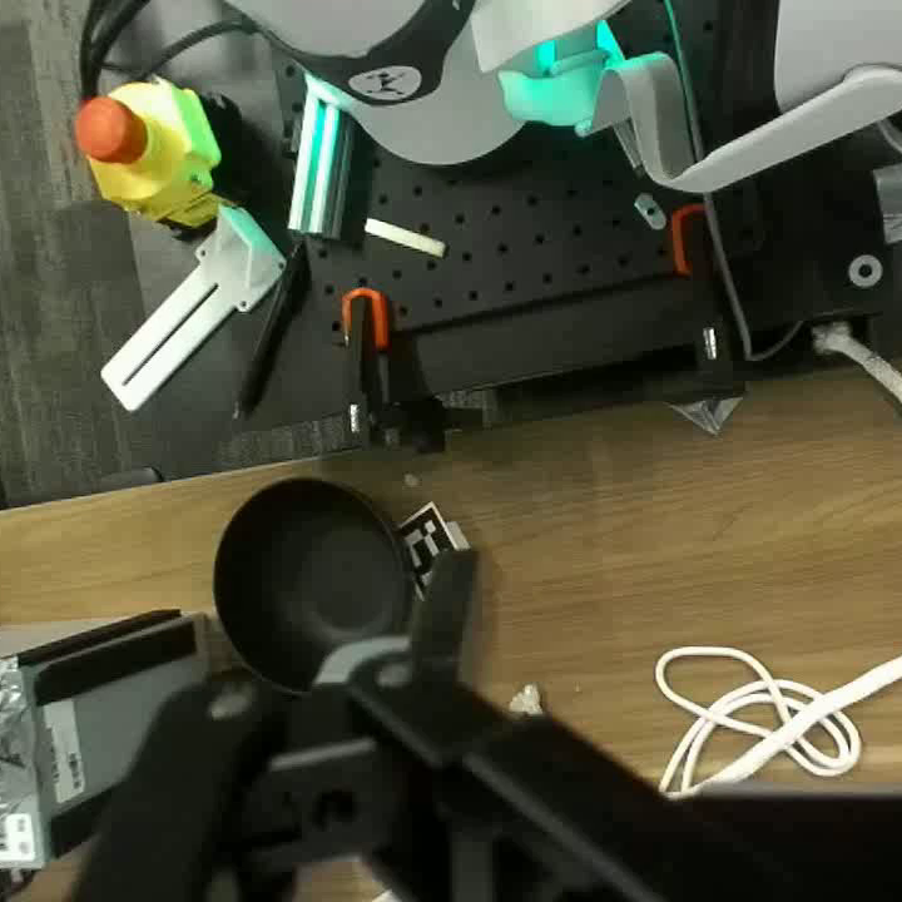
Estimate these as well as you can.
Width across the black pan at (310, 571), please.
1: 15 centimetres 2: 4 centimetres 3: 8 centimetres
1
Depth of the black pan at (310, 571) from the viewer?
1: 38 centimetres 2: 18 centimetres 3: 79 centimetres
3
